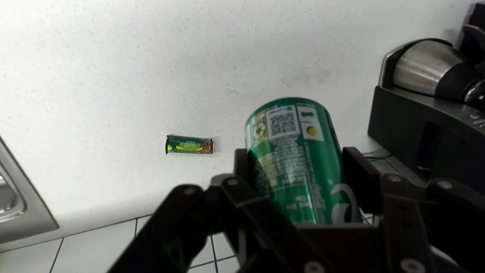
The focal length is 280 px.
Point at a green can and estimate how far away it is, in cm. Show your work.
Location: (292, 143)
Edges: (254, 180), (341, 153)
Apparent size = √((341 − 254)² + (180 − 153)²) = 91 px
True size ≈ 5.0 cm
Distance = focal length × true size / apparent size = 280 × 5.0 / 91 = 15.4 cm
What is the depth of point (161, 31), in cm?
57.6
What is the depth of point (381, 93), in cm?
76.2
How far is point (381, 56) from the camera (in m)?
0.729
